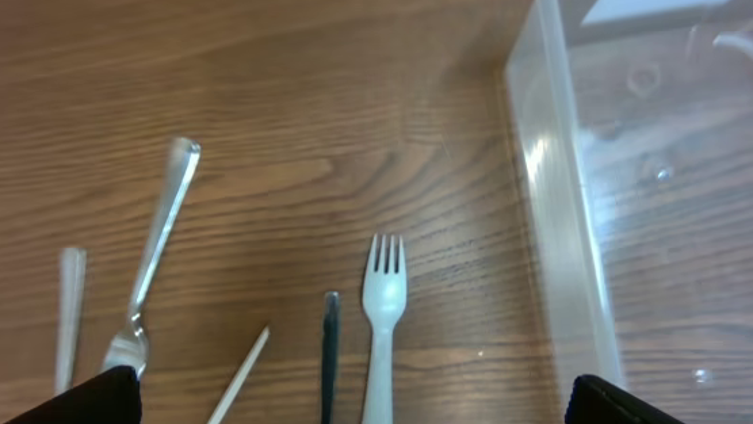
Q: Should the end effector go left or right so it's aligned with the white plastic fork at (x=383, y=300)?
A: Right.
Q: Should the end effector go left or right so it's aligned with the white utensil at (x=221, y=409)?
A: Left.
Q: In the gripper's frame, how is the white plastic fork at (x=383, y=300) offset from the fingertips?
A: Right 1.7 cm; down 7.7 cm; forward 14.5 cm.
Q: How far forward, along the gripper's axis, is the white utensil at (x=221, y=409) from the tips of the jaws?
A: 12.3 cm.
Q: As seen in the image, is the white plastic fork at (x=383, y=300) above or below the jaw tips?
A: Above.
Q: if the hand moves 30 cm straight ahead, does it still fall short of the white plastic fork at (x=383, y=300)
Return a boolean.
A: False
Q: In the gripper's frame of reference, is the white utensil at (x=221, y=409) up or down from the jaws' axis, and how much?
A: Down 14.3 cm.
